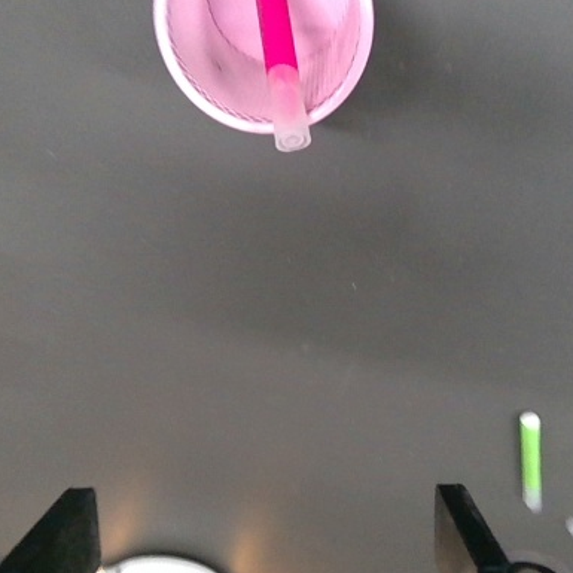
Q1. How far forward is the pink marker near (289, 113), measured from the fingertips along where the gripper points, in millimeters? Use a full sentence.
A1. Along the gripper's pointing direction, the pink marker near (289, 113) lies ahead of the fingertips by 83 mm.

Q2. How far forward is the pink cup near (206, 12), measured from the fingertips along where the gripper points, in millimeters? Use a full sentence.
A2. Along the gripper's pointing direction, the pink cup near (206, 12) lies ahead of the fingertips by 152 mm.

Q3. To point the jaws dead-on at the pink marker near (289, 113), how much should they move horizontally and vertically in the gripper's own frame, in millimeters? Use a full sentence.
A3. To center the pink marker near (289, 113) on the tool axis, the gripper moves 4 mm to the right and 134 mm up.

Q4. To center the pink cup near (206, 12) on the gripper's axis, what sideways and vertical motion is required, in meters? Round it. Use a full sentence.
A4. In the gripper frame, pointing the fingers straight at the pink cup near (206, 12) calls for a shift of 0.04 m to the left and 0.20 m up.

